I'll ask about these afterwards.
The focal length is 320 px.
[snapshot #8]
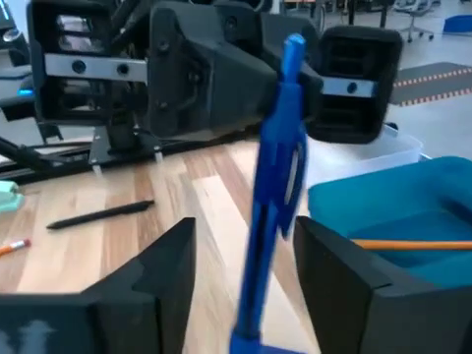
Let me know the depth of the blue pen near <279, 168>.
96 mm

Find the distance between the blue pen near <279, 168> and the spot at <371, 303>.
44 mm

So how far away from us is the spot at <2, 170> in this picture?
520 mm

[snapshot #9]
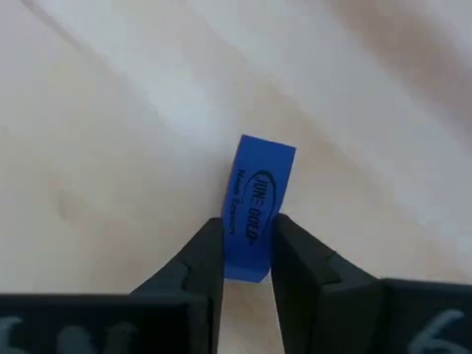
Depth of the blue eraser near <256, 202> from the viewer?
106 mm

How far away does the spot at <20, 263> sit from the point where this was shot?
101 mm

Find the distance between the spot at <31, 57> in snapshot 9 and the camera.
111 mm

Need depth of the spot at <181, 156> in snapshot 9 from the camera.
120 mm

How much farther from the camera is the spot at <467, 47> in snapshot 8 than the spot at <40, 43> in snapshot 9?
4306 mm

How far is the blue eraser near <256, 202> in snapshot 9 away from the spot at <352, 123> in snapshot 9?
64 mm

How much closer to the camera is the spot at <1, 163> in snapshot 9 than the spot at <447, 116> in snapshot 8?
2635 mm

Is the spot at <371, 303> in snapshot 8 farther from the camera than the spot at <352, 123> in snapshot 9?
no

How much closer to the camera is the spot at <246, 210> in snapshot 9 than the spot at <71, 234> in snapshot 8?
287 mm

